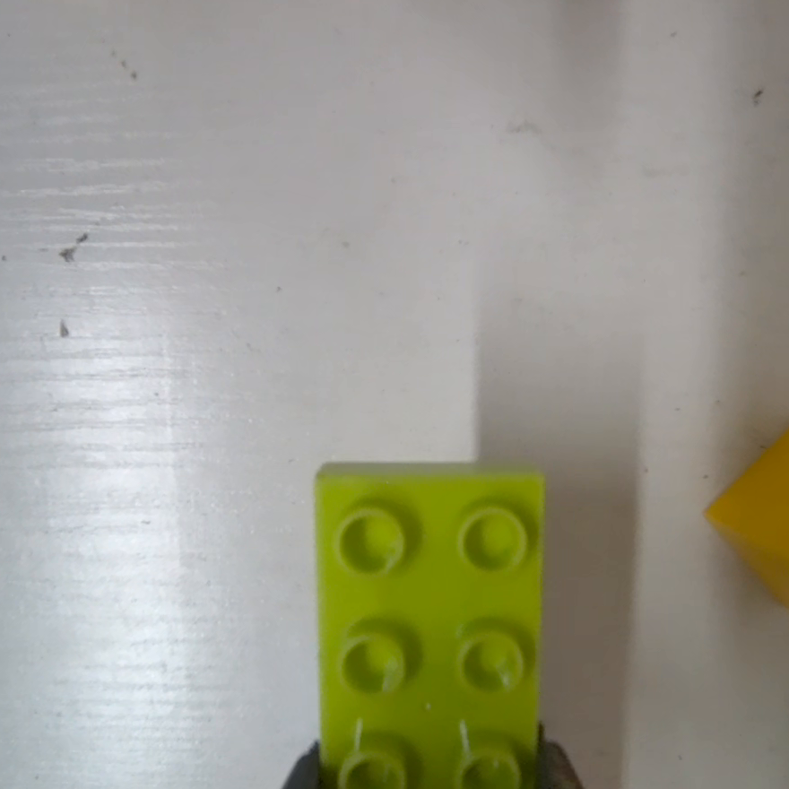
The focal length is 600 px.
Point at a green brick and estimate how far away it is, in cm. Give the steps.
Position in the image: (429, 532)
Edges: (321, 694), (537, 694)
Apparent size = 537 - 321 = 216 px
True size: about 2.9 cm
Distance = focal length * true size / apparent size = 600 * 2.9 / 216 = 8.1 cm
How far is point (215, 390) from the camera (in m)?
0.136
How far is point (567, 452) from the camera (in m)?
0.143
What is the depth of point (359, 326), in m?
0.136
